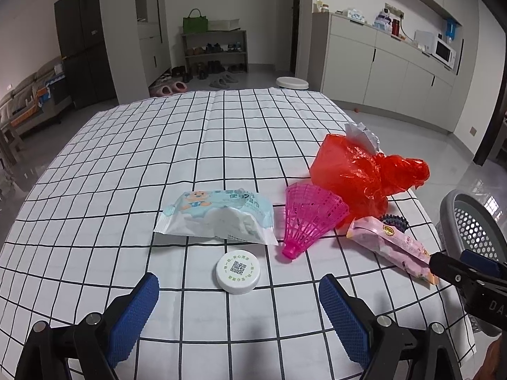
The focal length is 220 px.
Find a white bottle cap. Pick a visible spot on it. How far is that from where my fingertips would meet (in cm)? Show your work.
Where the fingertips would meet: pixel (239, 272), depth ≈ 13.1 cm
White bottle cap: pixel (238, 269), depth ≈ 18.0 cm
Ahead = object depth - fingertip depth = 18.0 - 13.1 = 4.9 cm
Right of the fingertips ≈ -0.1 cm
Down from the fingertips ≈ 1.0 cm
Straight-line distance = sqrt(ahead^2 + right^2 + down^2) = sqrt(4.9^2 + (-0.1)^2 + 1.0^2) = 5.0 cm
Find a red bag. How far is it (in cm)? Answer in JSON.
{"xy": [343, 167], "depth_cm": 17.9}
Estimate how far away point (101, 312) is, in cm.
15.7
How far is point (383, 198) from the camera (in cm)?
20.1
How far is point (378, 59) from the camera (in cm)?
109.1
